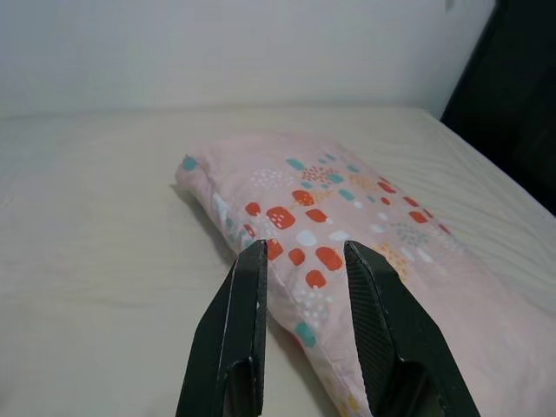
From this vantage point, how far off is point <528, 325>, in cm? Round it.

45 centimeters

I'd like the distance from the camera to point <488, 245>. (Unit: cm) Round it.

74 centimeters

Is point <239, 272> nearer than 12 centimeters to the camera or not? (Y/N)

Y

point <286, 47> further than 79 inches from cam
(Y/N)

N

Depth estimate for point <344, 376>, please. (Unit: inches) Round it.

15 inches

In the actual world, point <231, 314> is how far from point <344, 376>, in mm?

350 millimeters

